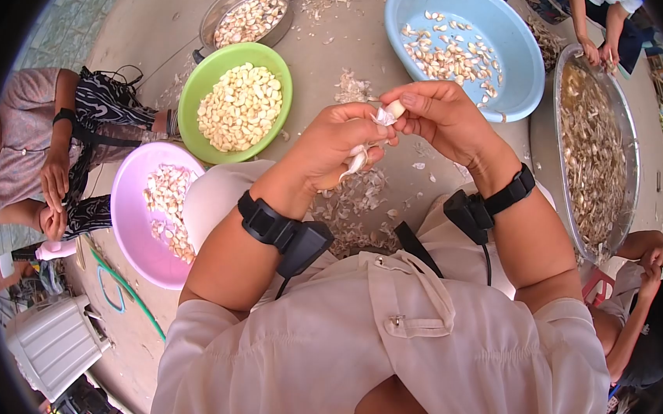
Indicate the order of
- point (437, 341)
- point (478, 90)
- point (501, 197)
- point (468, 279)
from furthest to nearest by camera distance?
point (478, 90) → point (468, 279) → point (501, 197) → point (437, 341)

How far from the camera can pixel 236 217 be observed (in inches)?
9.27

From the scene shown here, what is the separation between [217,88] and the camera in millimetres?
582

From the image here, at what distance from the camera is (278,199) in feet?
0.75

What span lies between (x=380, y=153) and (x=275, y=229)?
132 mm

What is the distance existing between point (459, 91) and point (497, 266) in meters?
0.24

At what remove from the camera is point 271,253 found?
0.790 ft

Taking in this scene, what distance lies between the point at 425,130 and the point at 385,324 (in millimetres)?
208

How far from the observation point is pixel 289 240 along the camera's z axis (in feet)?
0.78

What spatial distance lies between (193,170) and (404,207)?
0.58 meters

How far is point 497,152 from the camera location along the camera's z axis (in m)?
0.19

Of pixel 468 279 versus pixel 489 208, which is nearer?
pixel 489 208

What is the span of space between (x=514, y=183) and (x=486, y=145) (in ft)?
0.17

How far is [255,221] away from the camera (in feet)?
0.75

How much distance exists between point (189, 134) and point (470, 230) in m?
0.70

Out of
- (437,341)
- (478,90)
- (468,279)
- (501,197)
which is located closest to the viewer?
(437,341)

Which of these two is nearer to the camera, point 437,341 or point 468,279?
point 437,341

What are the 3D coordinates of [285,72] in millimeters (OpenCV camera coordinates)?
(-121, -340, 525)

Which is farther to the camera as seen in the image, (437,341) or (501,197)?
(501,197)

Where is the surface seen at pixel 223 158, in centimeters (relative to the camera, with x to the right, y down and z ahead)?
(-29.0, -13.2, 58.6)

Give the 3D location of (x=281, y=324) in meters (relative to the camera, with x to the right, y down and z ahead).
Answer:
(-0.040, 0.091, 0.167)

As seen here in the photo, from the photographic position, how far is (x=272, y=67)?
0.57 metres

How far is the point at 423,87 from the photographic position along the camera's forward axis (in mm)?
204
